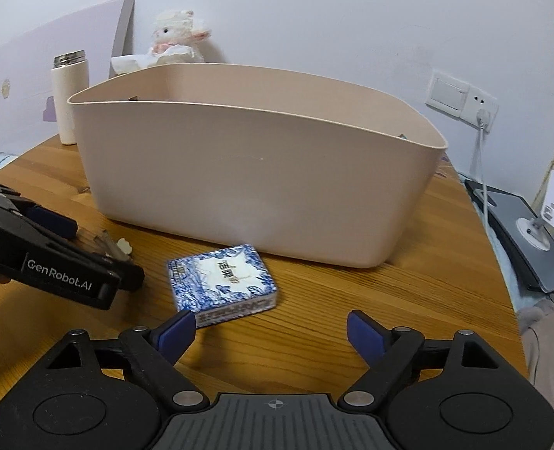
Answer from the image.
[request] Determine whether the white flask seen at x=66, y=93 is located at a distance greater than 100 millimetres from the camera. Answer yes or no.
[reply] Yes
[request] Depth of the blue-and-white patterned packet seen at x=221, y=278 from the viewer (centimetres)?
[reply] 18.1
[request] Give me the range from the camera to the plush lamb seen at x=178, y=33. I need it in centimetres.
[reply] 51.7
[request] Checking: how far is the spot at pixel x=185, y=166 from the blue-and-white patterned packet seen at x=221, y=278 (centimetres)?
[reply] 7.6
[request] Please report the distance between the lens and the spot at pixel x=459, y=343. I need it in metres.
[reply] 0.073
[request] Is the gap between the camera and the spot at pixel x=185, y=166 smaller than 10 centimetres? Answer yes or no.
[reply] No
